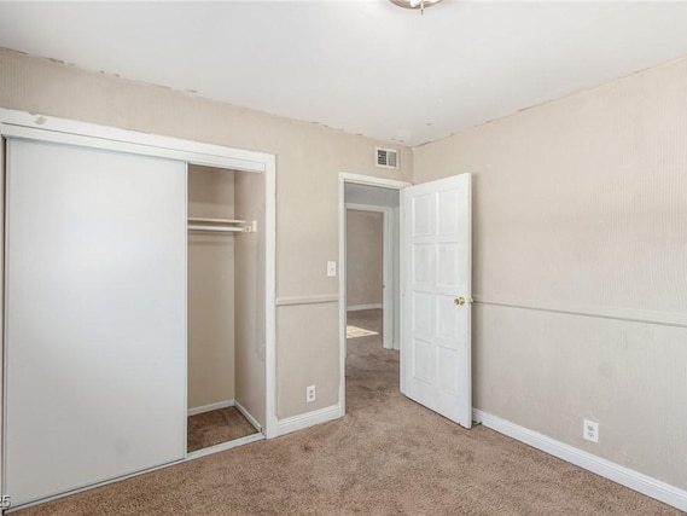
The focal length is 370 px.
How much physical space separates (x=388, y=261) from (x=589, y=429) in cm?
336

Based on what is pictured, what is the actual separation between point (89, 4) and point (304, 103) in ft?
4.27

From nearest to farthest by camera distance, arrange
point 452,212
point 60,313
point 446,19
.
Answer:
point 446,19 < point 60,313 < point 452,212

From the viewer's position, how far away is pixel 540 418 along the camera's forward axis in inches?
104

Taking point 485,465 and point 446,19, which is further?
point 485,465

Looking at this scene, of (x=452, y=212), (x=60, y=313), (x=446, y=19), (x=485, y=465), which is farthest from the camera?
(x=452, y=212)

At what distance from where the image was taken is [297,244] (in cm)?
285

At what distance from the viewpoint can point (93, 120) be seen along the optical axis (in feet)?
6.75

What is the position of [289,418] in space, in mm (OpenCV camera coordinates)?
(-419, 1227, 2797)

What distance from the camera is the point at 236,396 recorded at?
10.8 feet

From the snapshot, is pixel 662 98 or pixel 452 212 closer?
pixel 662 98

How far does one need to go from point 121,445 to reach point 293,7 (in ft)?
8.36

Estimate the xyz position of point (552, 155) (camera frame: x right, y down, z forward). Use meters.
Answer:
(1.41, -0.70, 2.56)

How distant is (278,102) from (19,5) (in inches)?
53.7

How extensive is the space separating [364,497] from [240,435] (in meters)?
1.12

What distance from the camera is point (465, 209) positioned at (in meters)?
2.90

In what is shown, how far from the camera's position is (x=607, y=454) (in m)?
2.30

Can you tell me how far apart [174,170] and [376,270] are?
742 centimetres

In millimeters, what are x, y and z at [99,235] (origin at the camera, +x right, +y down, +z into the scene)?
(-1434, -135, 2103)

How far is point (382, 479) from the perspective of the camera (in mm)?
2225

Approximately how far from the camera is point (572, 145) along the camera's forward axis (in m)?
2.46

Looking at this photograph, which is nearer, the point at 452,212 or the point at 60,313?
the point at 60,313

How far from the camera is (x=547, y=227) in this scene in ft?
8.51
